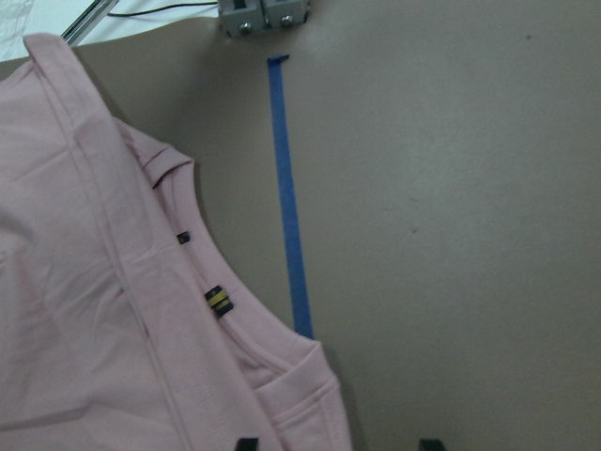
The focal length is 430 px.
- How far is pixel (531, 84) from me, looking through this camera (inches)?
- 11.6 in.
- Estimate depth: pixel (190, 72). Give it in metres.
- 0.340 m.
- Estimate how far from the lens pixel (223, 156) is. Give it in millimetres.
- 303 mm.
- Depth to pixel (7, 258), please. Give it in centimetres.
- 28.9 cm.
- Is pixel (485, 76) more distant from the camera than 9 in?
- Yes.
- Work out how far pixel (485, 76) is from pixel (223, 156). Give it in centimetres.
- 19.0 cm.
